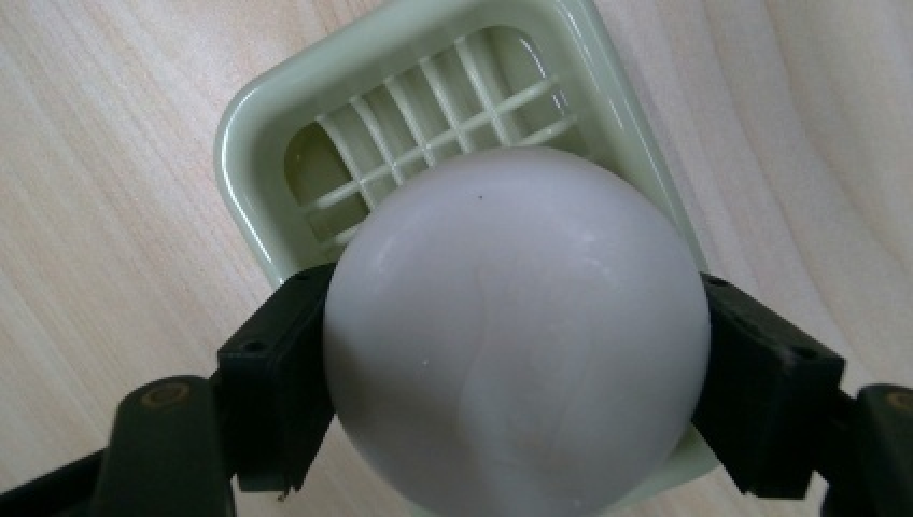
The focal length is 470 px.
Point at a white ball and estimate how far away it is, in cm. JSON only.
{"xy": [517, 319], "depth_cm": 6.7}
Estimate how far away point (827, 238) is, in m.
0.12
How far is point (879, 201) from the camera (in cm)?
12.3
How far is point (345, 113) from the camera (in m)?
0.11
